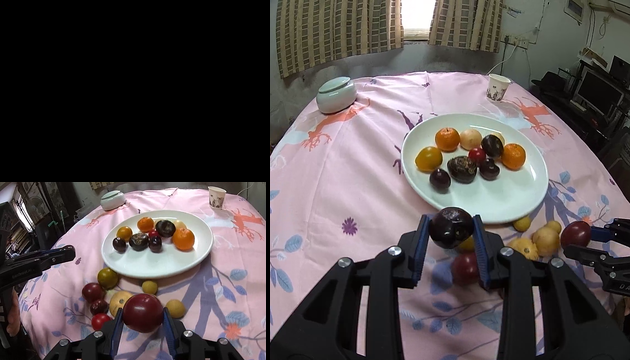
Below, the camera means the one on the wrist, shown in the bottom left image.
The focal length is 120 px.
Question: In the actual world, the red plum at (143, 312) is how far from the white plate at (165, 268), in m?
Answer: Estimated: 0.137 m.

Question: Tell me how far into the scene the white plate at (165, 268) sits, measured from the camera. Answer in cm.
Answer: Approximately 22.3 cm.

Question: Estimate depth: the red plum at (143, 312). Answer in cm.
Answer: Estimated at 10.3 cm.

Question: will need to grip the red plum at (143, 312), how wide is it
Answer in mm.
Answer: My estimate is 39 mm.

